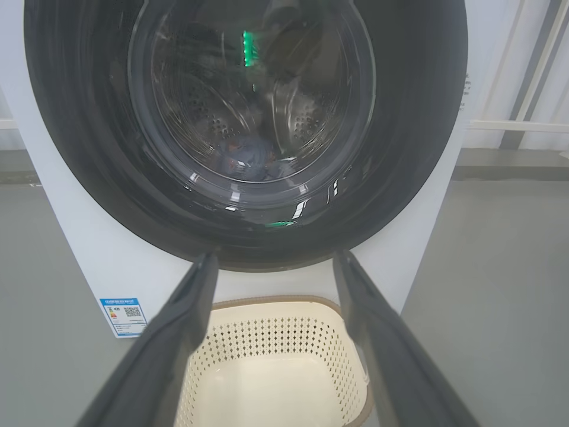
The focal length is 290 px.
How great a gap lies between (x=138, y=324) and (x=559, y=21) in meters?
1.670

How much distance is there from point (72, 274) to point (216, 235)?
519 millimetres

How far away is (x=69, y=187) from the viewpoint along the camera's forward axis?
36.5 cm

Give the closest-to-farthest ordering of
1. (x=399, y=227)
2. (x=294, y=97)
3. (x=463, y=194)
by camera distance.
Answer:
(x=294, y=97) → (x=399, y=227) → (x=463, y=194)

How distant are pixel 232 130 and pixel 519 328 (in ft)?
2.218

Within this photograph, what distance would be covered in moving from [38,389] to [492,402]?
29.23 inches

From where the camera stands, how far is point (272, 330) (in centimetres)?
50.2

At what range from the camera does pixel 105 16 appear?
271 mm

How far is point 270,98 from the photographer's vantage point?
1.222 feet

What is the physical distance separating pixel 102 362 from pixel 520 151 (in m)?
1.762

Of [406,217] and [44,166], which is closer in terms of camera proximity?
[44,166]

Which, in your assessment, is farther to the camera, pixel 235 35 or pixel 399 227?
pixel 399 227

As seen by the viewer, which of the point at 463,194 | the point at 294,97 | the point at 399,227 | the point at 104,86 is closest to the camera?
the point at 104,86

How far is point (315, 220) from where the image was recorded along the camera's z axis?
39.1cm

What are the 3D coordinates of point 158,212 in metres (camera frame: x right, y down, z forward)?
(-0.161, -0.001, 0.368)

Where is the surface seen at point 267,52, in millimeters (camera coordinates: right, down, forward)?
(-20, -193, 340)

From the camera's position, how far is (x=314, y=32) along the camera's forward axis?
318 mm

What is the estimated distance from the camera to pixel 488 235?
861 millimetres

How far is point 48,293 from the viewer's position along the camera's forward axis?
2.088ft

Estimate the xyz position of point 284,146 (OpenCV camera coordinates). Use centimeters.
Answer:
(0.1, -9.4, 40.5)

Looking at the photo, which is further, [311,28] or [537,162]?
[537,162]

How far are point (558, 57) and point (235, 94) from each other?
57.18 inches

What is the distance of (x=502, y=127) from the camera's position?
1.220 metres
